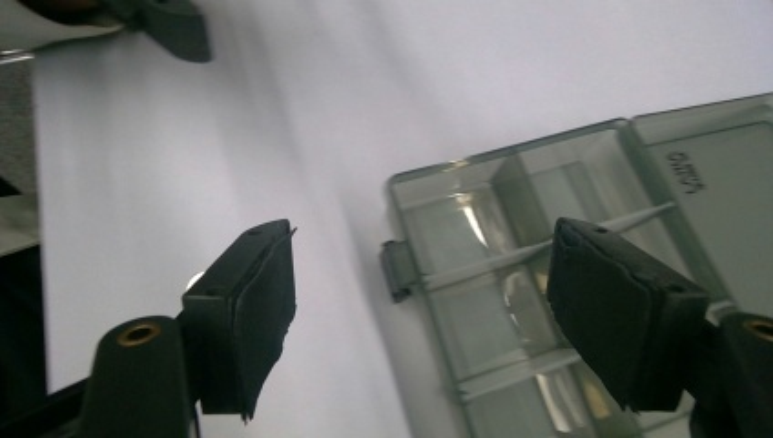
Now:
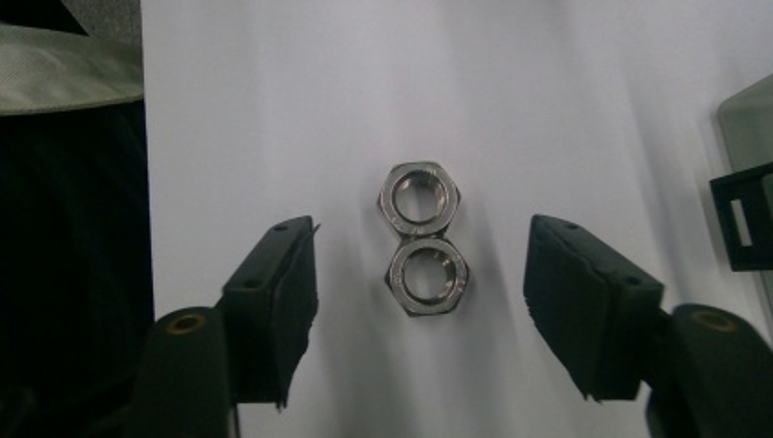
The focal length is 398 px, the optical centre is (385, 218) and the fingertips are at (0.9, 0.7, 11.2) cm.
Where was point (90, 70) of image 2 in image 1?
[10, 224]
